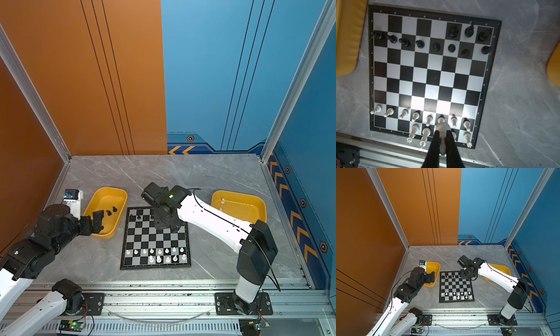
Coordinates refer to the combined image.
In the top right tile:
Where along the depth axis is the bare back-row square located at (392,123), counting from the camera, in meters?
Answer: 0.239 meters.
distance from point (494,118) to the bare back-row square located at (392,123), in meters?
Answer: 0.262 meters.
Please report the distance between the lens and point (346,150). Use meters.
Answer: 0.271 meters.
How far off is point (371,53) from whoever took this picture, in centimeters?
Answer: 20.6 centimeters.
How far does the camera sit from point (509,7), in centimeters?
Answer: 20.2 centimeters.
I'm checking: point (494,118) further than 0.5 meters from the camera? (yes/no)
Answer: No.
